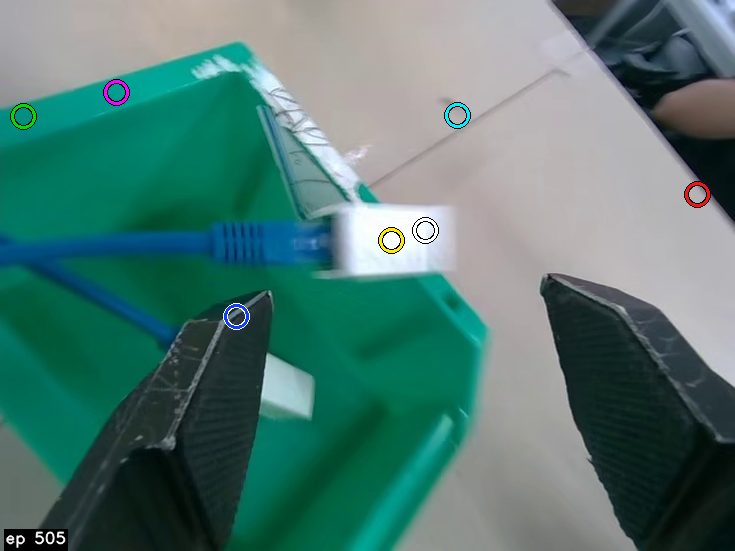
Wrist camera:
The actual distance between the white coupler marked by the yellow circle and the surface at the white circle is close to 1.3 cm.
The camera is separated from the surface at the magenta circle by 15.2 cm.
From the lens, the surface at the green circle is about 13.5 cm away.
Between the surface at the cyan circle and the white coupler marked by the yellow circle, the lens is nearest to the white coupler marked by the yellow circle.
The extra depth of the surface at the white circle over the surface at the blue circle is 5.6 cm.
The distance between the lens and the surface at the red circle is 48.8 cm.
